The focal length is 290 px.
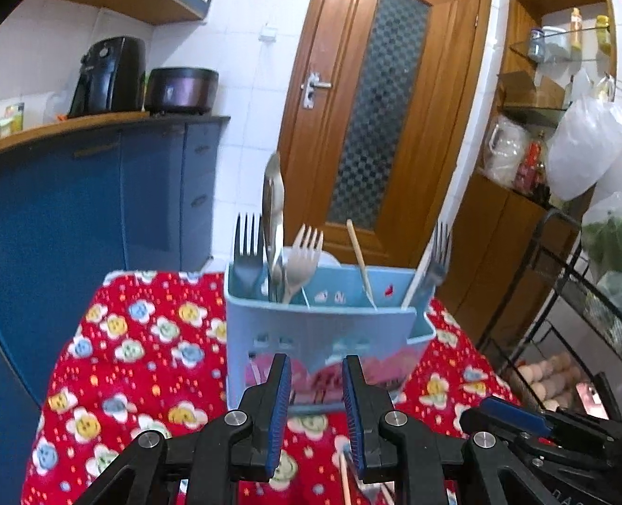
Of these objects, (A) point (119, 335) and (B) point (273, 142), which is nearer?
(A) point (119, 335)

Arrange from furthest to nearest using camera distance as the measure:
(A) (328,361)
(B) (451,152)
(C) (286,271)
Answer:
(B) (451,152) → (C) (286,271) → (A) (328,361)

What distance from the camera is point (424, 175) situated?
1.34 m

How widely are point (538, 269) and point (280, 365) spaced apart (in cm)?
52.5

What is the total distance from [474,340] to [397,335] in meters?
0.93

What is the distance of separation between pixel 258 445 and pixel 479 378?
1.256 feet

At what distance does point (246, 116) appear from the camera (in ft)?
4.16

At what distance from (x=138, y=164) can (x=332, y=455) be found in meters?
0.81

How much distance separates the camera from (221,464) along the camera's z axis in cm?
5.3

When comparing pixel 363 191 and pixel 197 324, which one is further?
pixel 363 191

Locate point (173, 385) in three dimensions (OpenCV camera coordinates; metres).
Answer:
(-0.146, 0.135, 0.257)

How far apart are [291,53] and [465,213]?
110.0 centimetres

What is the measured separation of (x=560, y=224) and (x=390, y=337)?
770 millimetres

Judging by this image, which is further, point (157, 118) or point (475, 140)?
point (475, 140)

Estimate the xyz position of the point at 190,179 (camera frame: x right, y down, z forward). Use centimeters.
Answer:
(-48.7, -30.6, 109.1)

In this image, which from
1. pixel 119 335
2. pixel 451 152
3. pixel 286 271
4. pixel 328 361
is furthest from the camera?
pixel 451 152

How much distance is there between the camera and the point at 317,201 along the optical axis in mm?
1418

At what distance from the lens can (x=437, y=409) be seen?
26.2cm

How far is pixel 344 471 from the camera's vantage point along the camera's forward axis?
195 millimetres

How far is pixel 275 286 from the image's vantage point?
246 mm

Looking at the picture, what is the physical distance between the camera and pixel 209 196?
4.454 ft

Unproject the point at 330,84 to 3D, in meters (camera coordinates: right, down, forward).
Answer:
(0.083, -0.772, 1.163)

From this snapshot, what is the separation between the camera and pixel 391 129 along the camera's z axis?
1264mm
